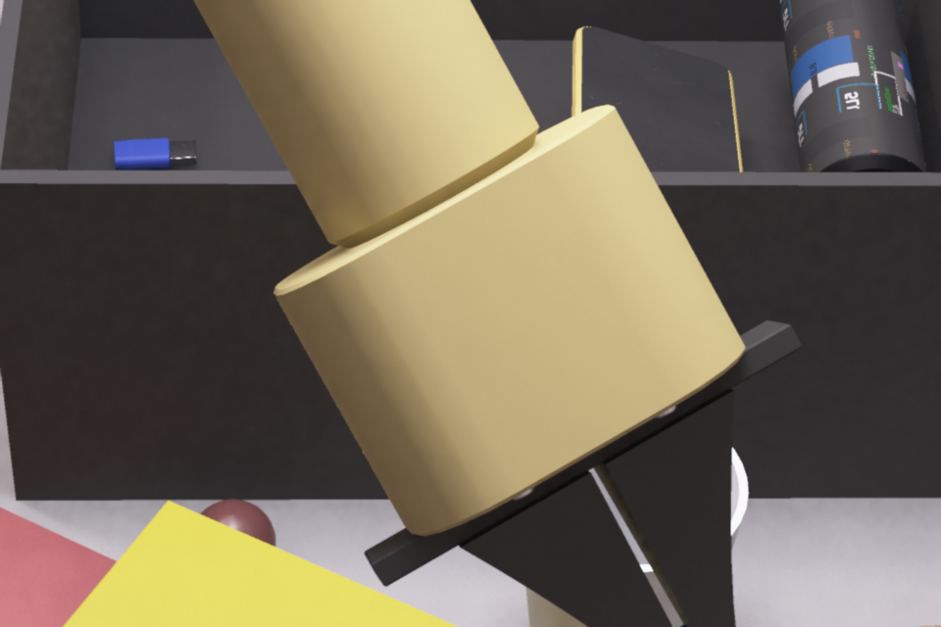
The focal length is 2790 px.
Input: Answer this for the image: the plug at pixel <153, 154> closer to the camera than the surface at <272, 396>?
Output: nope
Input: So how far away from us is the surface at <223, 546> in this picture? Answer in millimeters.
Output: around 985 mm
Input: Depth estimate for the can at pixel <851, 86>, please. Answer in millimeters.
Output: around 1191 mm
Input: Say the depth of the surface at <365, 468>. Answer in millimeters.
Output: around 1112 mm
